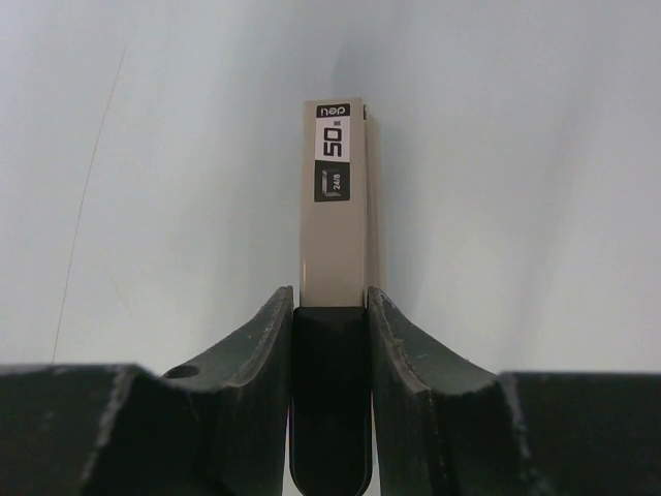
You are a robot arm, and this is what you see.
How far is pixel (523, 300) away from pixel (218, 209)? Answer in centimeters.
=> roughly 15.6cm
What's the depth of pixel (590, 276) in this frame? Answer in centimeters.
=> It's 18.5cm away.
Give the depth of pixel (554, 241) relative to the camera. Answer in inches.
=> Roughly 7.4in from the viewpoint.
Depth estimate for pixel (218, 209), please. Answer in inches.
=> It's roughly 8.1in from the lens.
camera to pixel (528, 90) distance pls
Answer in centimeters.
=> Depth: 19.3cm.
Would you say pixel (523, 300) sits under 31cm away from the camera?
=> yes
